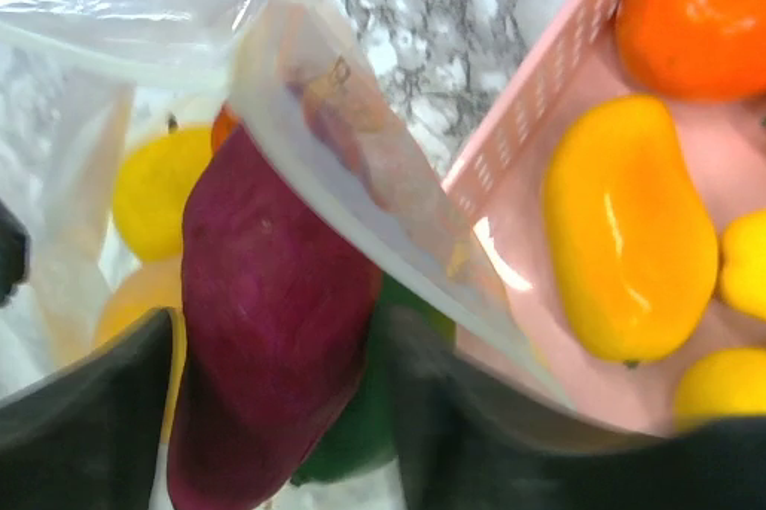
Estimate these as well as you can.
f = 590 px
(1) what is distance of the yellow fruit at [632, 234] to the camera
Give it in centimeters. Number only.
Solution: 24.4
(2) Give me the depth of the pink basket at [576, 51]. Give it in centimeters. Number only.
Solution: 27.6
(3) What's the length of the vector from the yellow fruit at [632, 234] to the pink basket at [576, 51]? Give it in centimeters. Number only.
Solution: 9.4
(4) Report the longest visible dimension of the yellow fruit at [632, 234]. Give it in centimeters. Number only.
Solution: 11.0
